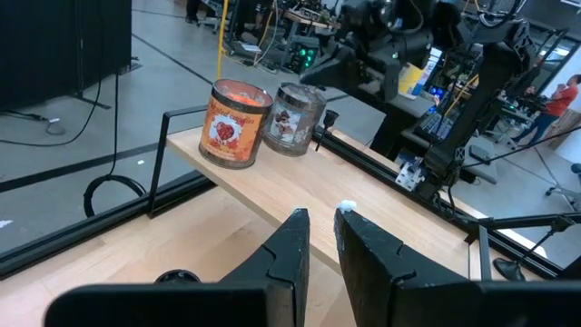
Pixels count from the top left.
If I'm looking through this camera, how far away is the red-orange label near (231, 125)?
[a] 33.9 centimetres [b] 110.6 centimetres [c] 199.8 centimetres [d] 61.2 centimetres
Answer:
a
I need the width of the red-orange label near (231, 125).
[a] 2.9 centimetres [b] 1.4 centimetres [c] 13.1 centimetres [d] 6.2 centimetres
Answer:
d
